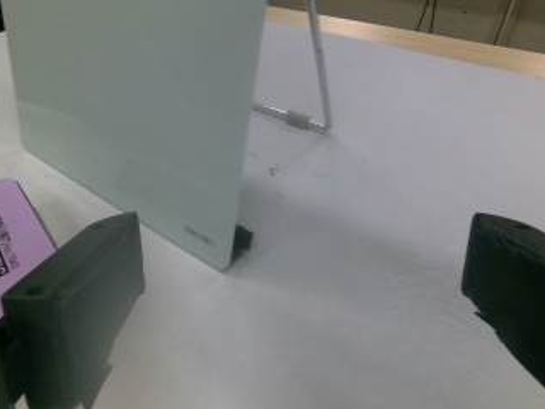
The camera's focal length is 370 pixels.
### What's the camera's distance to point (x=239, y=264)? Roughly is fine. Say it as you would aloud.
twenty centimetres

### What's the camera's distance to point (x=382, y=343)? Roughly is fine. Say it as you would aloud.
seventeen centimetres

### What's the camera's distance to point (x=331, y=191)? Roughly is fine. Say it as you would aloud.
twenty-three centimetres

### What's the camera's distance to point (x=9, y=263)? Roughly is fine. Say it as you would aloud.
seventeen centimetres

### What's the camera's distance to point (x=443, y=133)? Roughly is fine. Say it as you would aloud.
twenty-seven centimetres

### What's the camera's distance to point (x=145, y=159)? Roughly is fine. Say it as you would aloud.
twenty centimetres

### I want to know how far point (x=455, y=360) is from the camera. Roughly is fine. Say it as you would aloud.
sixteen centimetres

### How far is it from point (x=239, y=264) over to point (x=455, y=360)? Roughly is fine. Say it as you would aloud.
eleven centimetres

